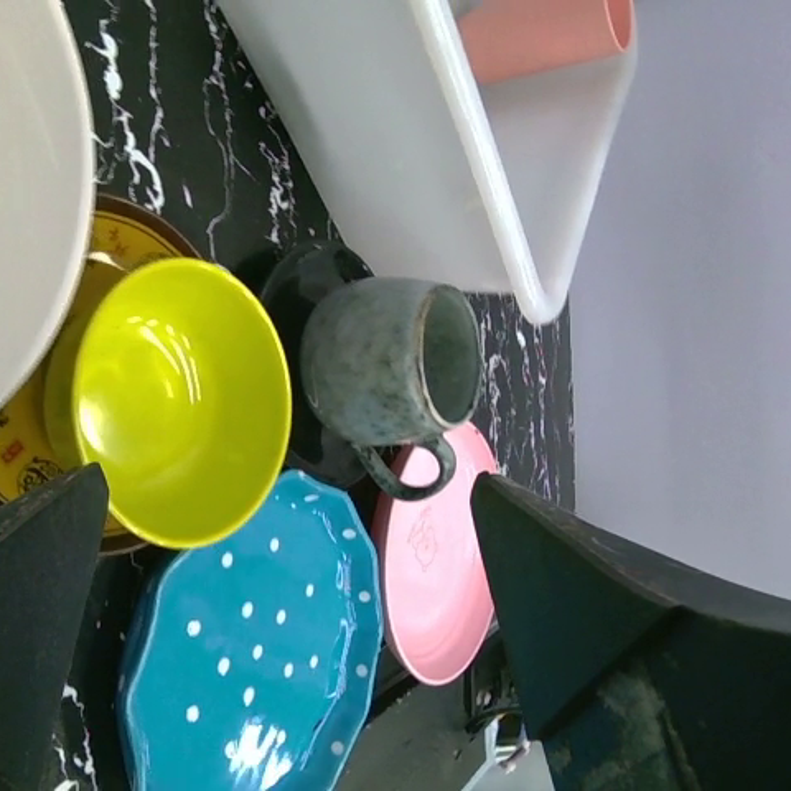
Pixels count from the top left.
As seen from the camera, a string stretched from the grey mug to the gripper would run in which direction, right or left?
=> left
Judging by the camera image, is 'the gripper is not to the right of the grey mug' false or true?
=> true
